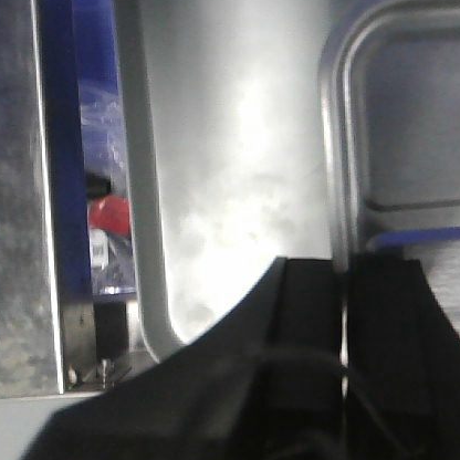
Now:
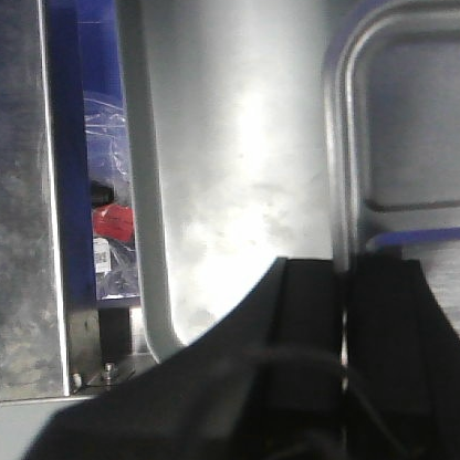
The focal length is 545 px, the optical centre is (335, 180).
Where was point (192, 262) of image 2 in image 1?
[191, 256]
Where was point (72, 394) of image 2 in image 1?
[67, 391]
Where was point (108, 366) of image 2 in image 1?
[104, 362]
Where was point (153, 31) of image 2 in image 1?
[151, 23]
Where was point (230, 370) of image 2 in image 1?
on the gripper
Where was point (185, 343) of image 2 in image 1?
[183, 340]
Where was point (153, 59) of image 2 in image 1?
[151, 51]
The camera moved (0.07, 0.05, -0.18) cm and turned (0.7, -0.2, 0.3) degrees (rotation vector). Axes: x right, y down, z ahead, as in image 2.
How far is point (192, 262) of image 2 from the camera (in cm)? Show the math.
In image 1: (191, 256)
Lens distortion: small
With the camera's turn undone = (191, 256) rotated by (-0.7, 0.2, -0.3) degrees = (193, 263)
Shift in x = 193 - 192 = 1 px, too small to triangulate
Depth ≈ 26.7 cm
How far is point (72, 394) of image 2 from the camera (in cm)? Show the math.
In image 1: (67, 391)
Lens distortion: small
With the camera's turn undone = (67, 391) rotated by (-0.7, 0.2, -0.3) degrees = (69, 400)
Shift in y = 400 - 394 = 6 px, too small to triangulate
Depth ≈ 26.1 cm
